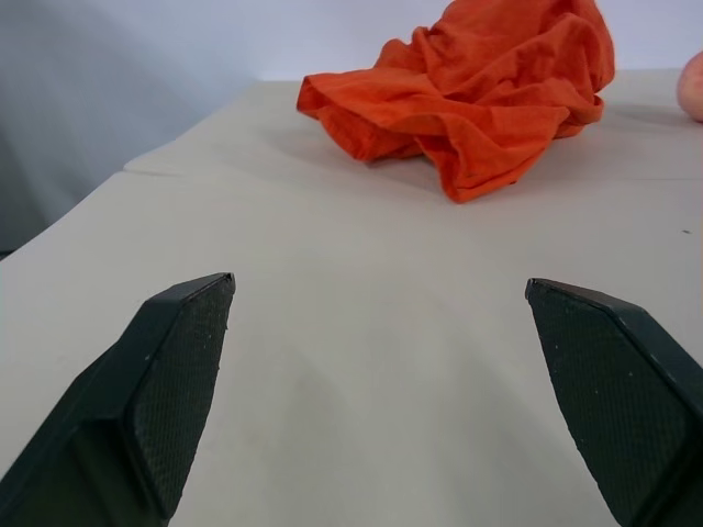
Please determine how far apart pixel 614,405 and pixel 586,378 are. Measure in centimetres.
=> I get 0.8 cm.
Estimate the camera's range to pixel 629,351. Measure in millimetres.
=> Approximately 68 mm.
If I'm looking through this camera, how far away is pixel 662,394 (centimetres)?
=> Around 6.1 cm.
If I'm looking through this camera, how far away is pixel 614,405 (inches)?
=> It's roughly 2.8 in from the lens.
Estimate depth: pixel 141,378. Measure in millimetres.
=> 60 mm.
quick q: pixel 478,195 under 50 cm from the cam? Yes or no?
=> Yes.
